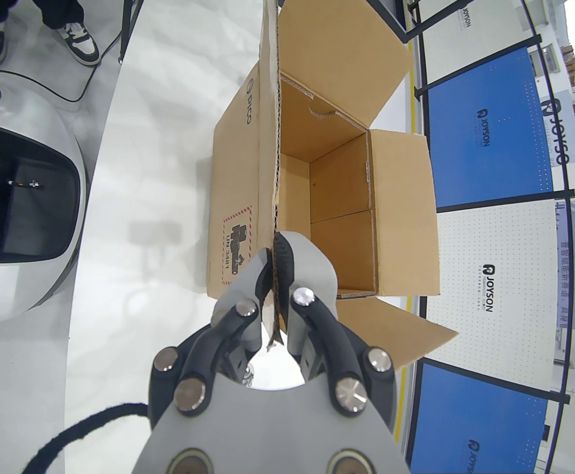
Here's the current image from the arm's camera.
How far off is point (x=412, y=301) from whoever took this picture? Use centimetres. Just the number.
215.3

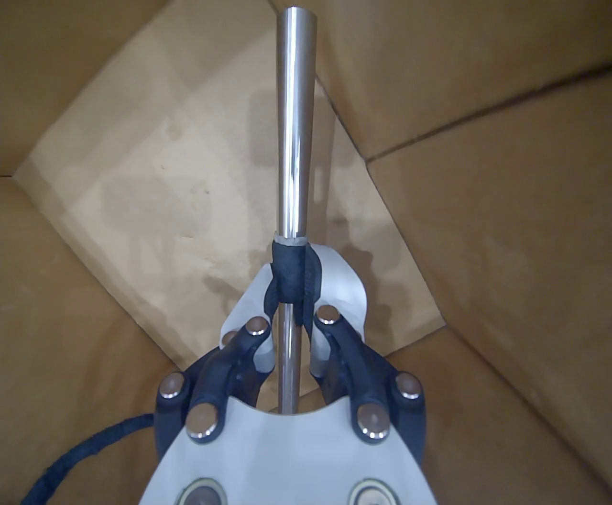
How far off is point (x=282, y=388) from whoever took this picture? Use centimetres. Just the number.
14.2

